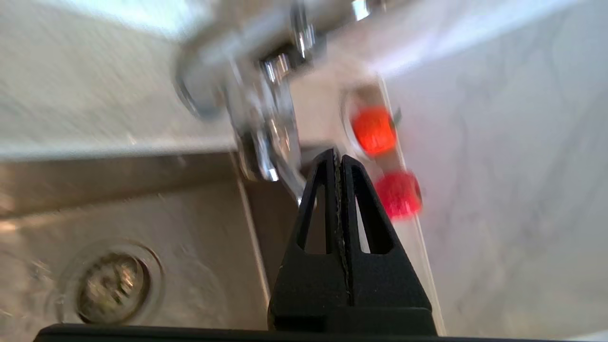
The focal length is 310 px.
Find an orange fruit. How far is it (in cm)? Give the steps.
Pixel: (375, 131)
Endpoints: (365, 107), (383, 155)
Span in the image = √((383 - 365)² + (155 - 107)²) = 51 px
Real span ≈ 8.3 cm
Depth = focal length × real span / span in the image = 310 × 8.3 / 51 = 50.5 cm
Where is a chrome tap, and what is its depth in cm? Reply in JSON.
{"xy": [266, 124], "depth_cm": 22.1}
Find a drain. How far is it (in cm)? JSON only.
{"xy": [111, 287], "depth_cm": 37.1}
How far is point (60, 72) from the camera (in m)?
0.179
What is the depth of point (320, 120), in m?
0.433
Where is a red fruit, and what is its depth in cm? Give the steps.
Pixel: (398, 194)
Endpoints: (390, 171), (410, 218)
Span in the image = √((410 - 390)² + (218 - 171)²) = 51 px
Real span ≈ 7.9 cm
Depth = focal length × real span / span in the image = 310 × 7.9 / 51 = 48.0 cm
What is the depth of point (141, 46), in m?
0.225
